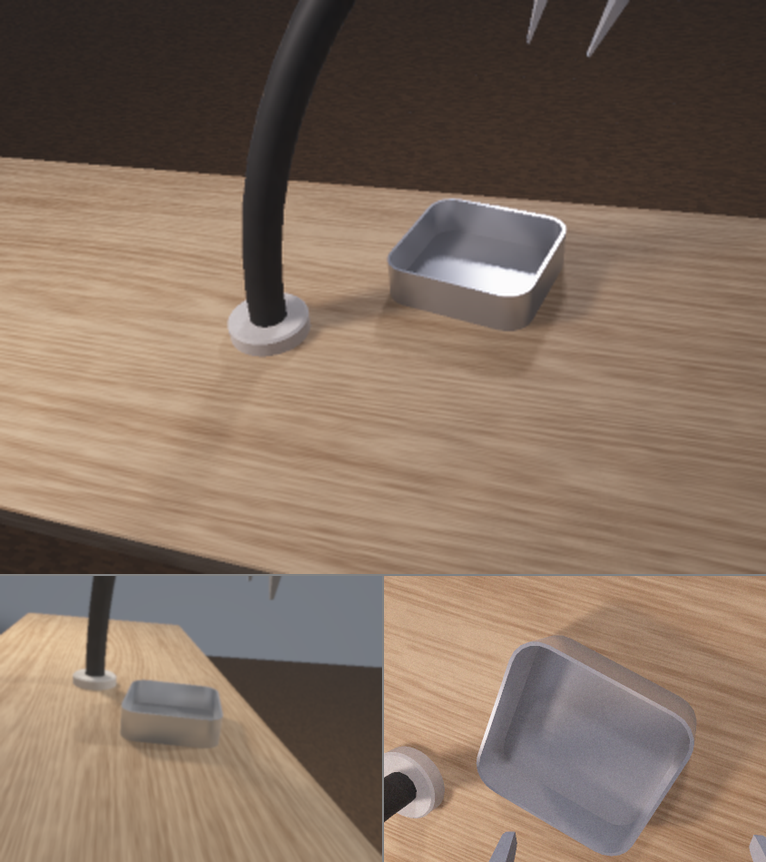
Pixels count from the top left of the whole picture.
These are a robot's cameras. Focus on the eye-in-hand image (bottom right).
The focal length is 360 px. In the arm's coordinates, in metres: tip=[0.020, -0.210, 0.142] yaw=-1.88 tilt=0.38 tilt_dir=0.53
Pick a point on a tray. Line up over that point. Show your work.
Tray: pixel (585, 742)
Going straight down, the gripper lands at: (689, 668)
Offset right in the image ≈ -0.094 m
Offset up in the image ≈ -0.081 m
Image right, in the arm's axes = (cos(yaw), sin(yaw)) = (cos(-1.88), sin(-1.88)) = (-0.304, -0.953)
Image up, in the arm's axes = (-sin(yaw), cos(yaw)) = (0.953, -0.304)
Move = offset right × image right + offset up × image up = -0.094 × (-0.304, -0.953) + (-0.081) × (0.953, -0.304) = (-0.049, 0.114) m
Target = tip + move = (0.020, -0.210) + (-0.049, 0.114) = (-0.029, -0.096) m
Length of the move = √((-0.049)² + 0.114²) = 0.124 m
Lined up before moving (within 0.02 m)? 0.124 ≥ 0.02, so no
